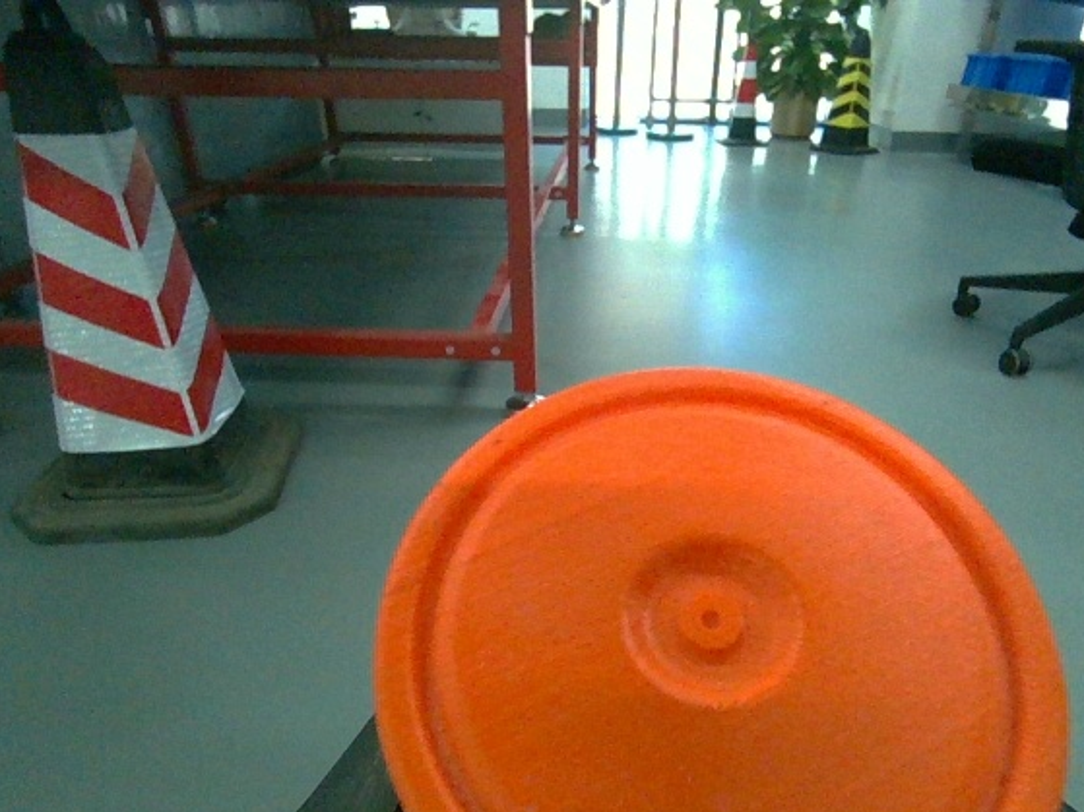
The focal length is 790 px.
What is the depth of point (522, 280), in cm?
131.5
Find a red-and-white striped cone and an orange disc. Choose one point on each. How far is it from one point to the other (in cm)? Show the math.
Red-and-white striped cone: at (146, 382), depth ≈ 107.9 cm
Orange disc: at (718, 669), depth ≈ 6.2 cm
Gap in the image plane ≈ 63.8 cm
Depth gap = 107.9 - 6.2 = 101.7 cm
Straight-line distance = sqrt(gap in the image plane^2 + depth gap^2) = sqrt(63.8^2 + 101.7^2) = 120.1 cm
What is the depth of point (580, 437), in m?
0.064
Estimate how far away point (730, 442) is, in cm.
6.4
